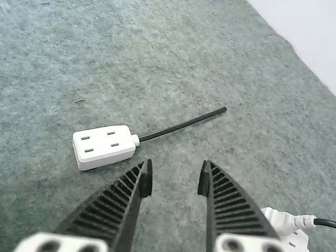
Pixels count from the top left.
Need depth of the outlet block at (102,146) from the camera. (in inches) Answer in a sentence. Its depth is about 8.0 inches.
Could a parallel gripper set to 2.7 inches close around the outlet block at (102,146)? yes
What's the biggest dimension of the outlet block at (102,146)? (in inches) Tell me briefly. About 2.3 inches.
